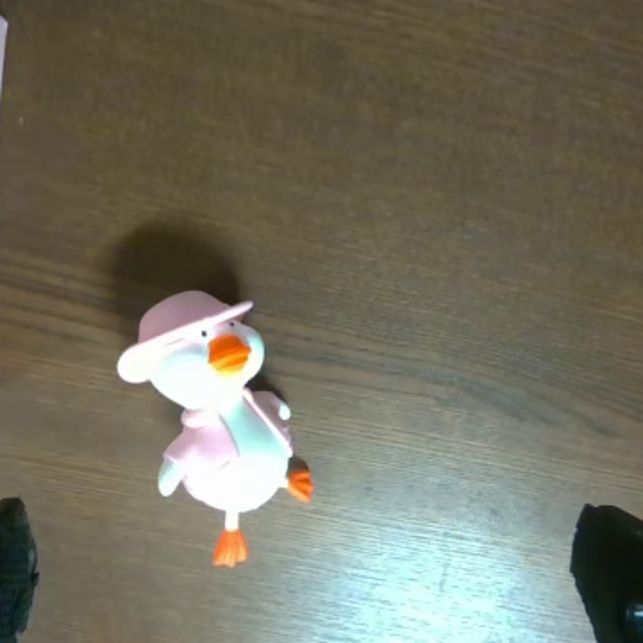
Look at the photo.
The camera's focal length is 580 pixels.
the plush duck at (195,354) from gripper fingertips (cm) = 16.0
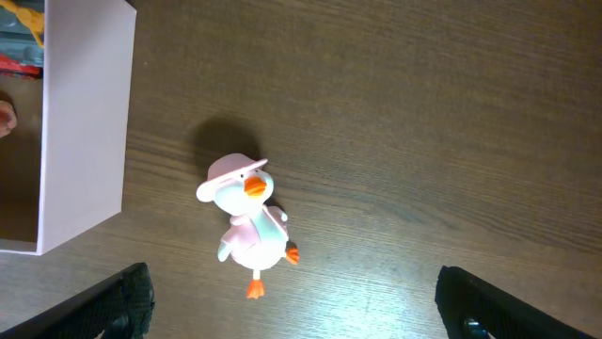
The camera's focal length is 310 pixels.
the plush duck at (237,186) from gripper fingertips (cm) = 16.2
